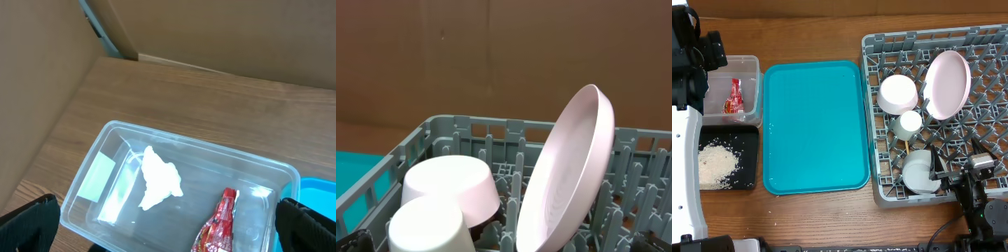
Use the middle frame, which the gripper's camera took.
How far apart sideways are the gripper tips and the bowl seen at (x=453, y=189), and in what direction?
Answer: Roughly 5.1 centimetres to the left.
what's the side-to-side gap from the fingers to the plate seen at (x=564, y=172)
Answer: Around 7.5 centimetres to the right.
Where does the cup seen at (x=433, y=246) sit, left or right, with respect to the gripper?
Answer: Left, as far as I can tell.
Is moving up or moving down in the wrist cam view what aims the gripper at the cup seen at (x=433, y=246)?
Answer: Down, toward the cup seen at (x=433, y=246).
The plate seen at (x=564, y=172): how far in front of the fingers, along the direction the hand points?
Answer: Around 21.0 centimetres to go.
